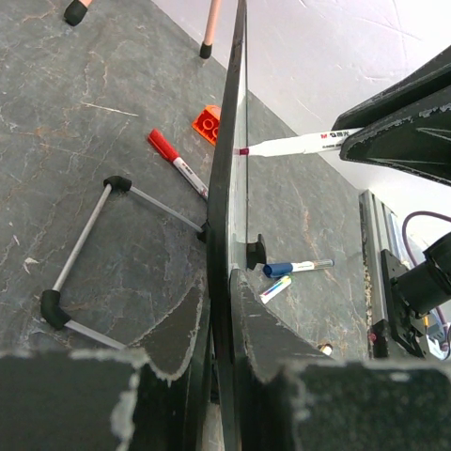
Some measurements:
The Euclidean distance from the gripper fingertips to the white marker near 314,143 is 97 mm.
